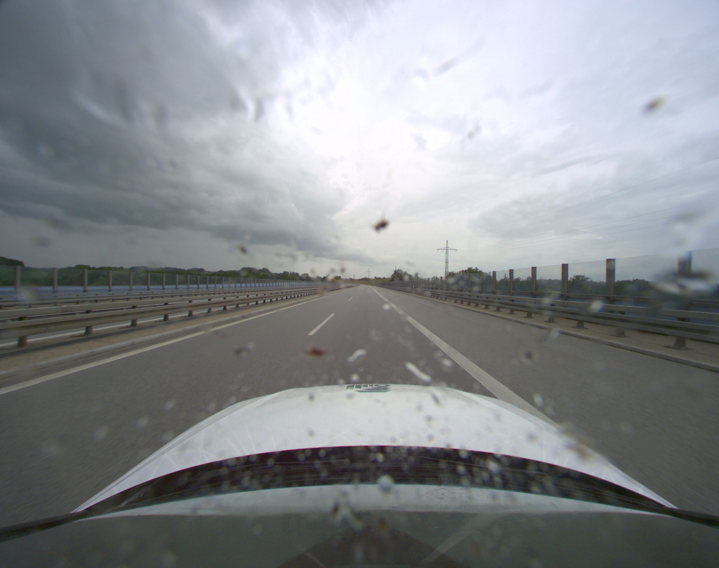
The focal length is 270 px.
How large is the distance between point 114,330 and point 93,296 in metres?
20.0

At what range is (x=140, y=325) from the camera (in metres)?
8.76

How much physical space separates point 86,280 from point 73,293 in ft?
4.05

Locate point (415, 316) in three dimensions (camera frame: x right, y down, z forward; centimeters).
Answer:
(238, 157, 1271)

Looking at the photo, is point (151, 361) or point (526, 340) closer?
point (151, 361)

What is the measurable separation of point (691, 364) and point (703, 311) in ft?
4.50

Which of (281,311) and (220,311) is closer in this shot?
(220,311)

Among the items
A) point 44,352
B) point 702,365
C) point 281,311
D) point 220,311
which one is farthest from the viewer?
point 281,311

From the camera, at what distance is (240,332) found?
8628 millimetres

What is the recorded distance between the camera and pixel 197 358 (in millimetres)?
5710

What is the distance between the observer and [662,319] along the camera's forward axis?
5867 millimetres

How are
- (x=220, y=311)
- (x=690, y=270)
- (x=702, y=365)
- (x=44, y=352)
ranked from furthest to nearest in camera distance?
(x=220, y=311)
(x=690, y=270)
(x=44, y=352)
(x=702, y=365)

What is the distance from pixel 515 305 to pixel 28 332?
1483 centimetres

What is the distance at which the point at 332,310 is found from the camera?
15789 millimetres

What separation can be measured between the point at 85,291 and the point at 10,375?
22.7m

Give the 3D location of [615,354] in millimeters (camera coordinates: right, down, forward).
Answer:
(5183, 1474, 5556)

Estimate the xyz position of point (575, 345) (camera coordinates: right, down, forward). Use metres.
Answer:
(4.98, 1.48, 6.36)

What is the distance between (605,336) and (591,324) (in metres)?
2.47

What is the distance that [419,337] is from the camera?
24.9ft

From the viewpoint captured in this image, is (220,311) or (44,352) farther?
(220,311)

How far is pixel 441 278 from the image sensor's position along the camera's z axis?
28.6m

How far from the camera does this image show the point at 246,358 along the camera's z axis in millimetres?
5609

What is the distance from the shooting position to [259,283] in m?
55.0
